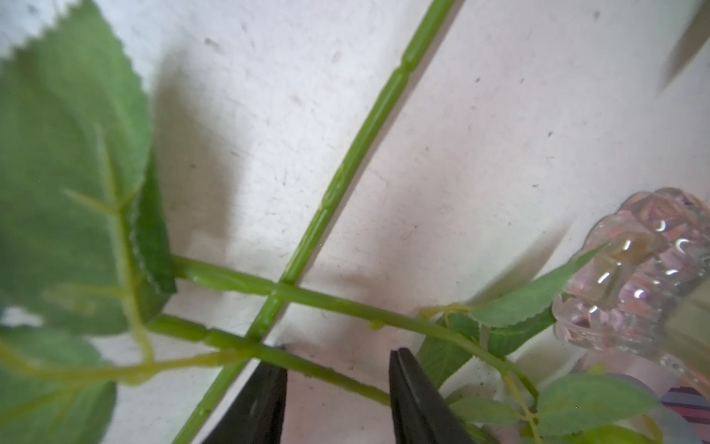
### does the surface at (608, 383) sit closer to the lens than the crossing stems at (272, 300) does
No.

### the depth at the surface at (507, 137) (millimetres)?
91mm.

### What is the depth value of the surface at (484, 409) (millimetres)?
143mm.

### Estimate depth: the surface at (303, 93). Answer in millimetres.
67mm.

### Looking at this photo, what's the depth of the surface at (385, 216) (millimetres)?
88mm.

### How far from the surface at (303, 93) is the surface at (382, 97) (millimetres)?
23mm.

